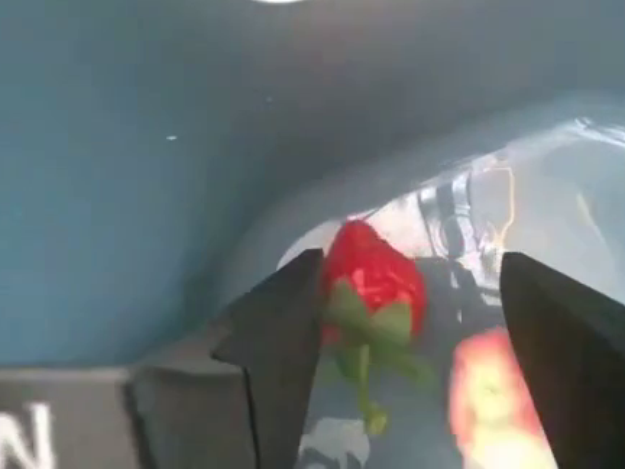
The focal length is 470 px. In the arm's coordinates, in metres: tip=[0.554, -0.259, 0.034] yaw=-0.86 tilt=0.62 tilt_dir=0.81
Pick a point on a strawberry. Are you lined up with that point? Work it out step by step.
Strawberry: pixel (372, 291)
Spot straight below the gripper: (413, 286)
Error right in the image: about -0.010 m
Error up in the image: about -0.002 m
Image right, in the arm's axes = (cos(yaw), sin(yaw)) = (cos(-0.86), sin(-0.86)) = (0.652, -0.758)
Image up, in the arm's axes = (-sin(yaw), cos(yaw)) = (0.758, 0.652)
Move = error right * image right + error up * image up = -0.010 * (0.652, -0.758) + (-0.002) * (0.758, 0.652) = (-0.008, 0.006) m
Target = tip + move = (0.554, -0.259) + (-0.008, 0.006) = (0.546, -0.253) m
Length of the move = sqrt((-0.008)^2 + 0.006^2) = 0.010 m
Lined up (within 0.02 m)? 0.010 < 0.02, so yes
